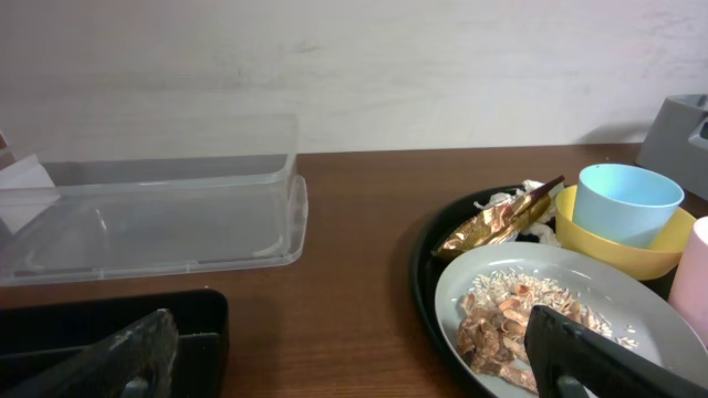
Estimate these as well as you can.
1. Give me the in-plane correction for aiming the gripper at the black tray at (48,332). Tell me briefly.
Move the gripper 24.3 centimeters left and 14.5 centimeters down.
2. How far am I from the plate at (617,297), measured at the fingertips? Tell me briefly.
I'd put it at 32.6 centimeters.
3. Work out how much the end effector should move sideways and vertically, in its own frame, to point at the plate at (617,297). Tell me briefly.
Move the gripper 23.4 centimeters right and 14.5 centimeters down.
